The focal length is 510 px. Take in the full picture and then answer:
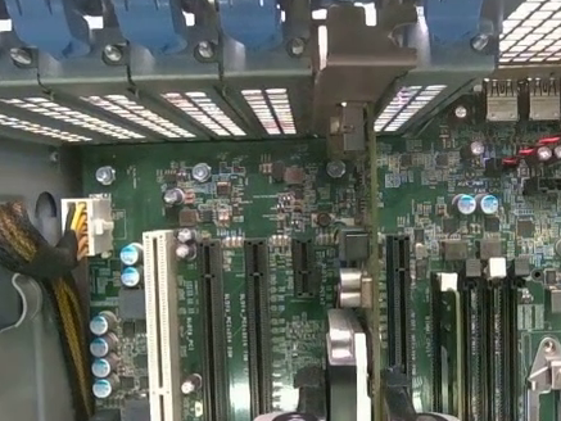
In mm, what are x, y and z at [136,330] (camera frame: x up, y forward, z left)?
(-53, 227, 63)

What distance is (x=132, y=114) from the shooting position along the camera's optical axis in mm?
159

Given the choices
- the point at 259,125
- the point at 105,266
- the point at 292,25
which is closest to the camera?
the point at 292,25

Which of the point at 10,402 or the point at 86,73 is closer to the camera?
the point at 86,73

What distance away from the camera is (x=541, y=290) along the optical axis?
0.215m

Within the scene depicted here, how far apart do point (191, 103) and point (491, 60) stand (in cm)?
7.9

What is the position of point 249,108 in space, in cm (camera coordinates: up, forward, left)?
(3.0, 15.2, 0.9)

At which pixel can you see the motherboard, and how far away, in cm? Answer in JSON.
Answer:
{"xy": [301, 221], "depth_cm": 22.2}

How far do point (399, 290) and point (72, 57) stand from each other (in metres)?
0.156

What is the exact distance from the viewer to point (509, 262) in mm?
207

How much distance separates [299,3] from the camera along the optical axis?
0.365 feet

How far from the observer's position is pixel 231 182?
0.735ft

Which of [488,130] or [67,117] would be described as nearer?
[67,117]

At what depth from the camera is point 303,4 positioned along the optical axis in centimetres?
11.1

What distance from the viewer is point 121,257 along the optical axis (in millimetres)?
221

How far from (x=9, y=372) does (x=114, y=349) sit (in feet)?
0.156

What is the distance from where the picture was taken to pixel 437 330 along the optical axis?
213 millimetres

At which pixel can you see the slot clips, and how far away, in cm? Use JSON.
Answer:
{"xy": [145, 12], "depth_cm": 10.0}

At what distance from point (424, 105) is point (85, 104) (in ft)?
0.318
